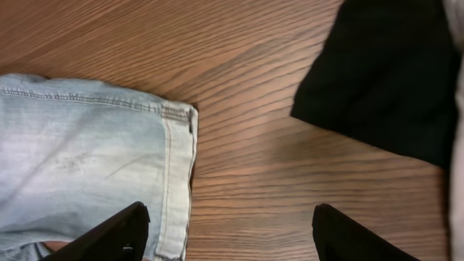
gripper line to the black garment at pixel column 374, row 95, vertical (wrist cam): 1.6 cm up.
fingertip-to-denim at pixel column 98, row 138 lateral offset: 17.0 cm left.
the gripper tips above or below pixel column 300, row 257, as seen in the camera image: Above.
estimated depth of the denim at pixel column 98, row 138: 30.1 cm.
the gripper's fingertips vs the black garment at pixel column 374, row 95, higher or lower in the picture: Lower.
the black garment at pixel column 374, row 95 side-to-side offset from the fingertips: 12.0 cm right.
